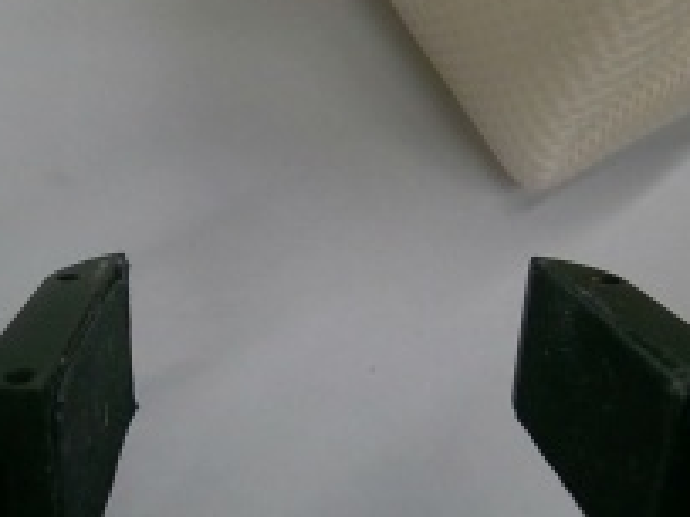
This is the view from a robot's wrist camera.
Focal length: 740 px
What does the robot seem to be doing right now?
It seems to be moving its open gripper over a pale surface, perhaps to reach something on it.
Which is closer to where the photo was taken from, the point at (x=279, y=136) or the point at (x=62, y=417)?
the point at (x=62, y=417)
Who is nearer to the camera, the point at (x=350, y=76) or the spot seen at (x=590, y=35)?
the spot seen at (x=590, y=35)
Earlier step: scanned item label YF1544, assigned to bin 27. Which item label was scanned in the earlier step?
YF1544
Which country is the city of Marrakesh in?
Morocco
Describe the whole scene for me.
Two dark gripper fingers stand apart at the lower left and lower right, with nothing held between them. Below them is a plain, pale grey-white surface. A beige object with a woven-looking texture pokes in at the top right and casts a soft shadow.
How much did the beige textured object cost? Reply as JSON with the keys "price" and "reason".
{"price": null, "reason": "The photo doesn't show what the object cost."}
